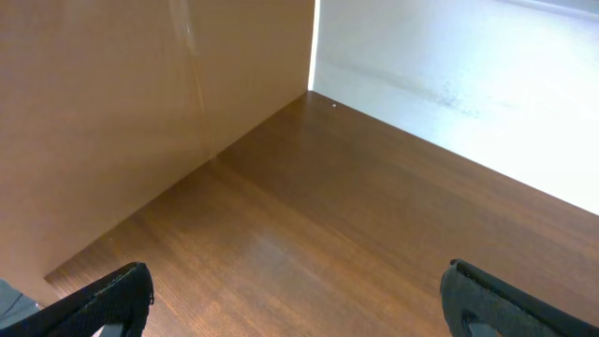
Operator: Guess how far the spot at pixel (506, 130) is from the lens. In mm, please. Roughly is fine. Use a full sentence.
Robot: The distance between the lens and the spot at pixel (506, 130) is 702 mm.
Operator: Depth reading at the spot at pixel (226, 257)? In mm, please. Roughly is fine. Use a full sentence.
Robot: The spot at pixel (226, 257) appears at a camera distance of 548 mm.
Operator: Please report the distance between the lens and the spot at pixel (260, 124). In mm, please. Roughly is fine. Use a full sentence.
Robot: In this image, the depth of the spot at pixel (260, 124) is roughly 831 mm.
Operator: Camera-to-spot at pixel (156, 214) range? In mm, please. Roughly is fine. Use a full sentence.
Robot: The spot at pixel (156, 214) appears at a camera distance of 601 mm.
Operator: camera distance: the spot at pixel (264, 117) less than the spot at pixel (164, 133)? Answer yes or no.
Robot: no
